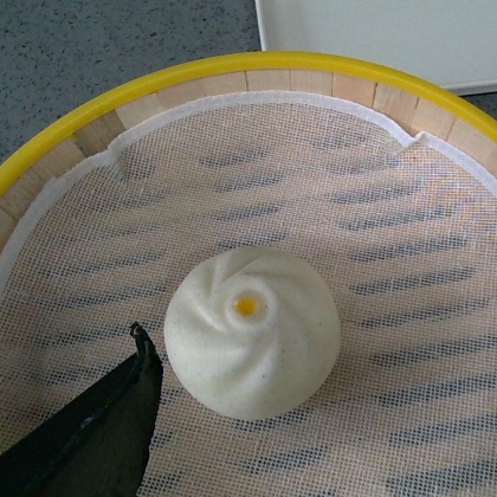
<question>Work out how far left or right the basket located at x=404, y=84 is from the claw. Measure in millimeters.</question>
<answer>26 millimetres right</answer>
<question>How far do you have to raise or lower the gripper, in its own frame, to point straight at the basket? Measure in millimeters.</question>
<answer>40 millimetres up</answer>
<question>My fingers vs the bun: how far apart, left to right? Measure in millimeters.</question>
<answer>25 millimetres left</answer>
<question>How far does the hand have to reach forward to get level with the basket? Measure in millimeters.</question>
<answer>105 millimetres</answer>
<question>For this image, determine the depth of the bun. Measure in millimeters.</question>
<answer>132 millimetres</answer>
